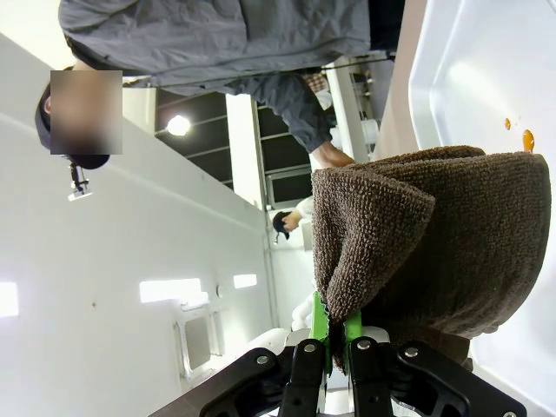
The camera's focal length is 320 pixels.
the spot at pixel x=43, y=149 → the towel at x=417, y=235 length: 2.16 meters
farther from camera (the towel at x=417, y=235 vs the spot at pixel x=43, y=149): the spot at pixel x=43, y=149
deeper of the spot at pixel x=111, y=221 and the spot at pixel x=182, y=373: the spot at pixel x=182, y=373
